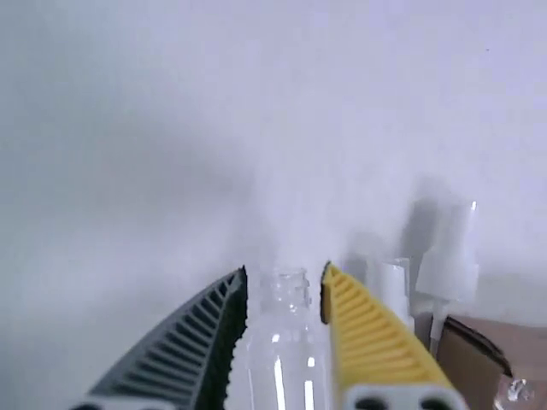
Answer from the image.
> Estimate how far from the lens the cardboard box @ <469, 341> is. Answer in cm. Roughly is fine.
Around 15 centimetres.
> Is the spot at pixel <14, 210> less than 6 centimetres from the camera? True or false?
False.
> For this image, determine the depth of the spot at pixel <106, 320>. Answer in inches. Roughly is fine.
Around 6 inches.
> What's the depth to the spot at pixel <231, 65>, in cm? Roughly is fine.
Around 14 centimetres.
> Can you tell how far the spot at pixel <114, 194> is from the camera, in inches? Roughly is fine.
Around 6 inches.
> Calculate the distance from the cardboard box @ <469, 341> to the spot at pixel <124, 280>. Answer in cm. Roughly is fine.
Around 13 centimetres.
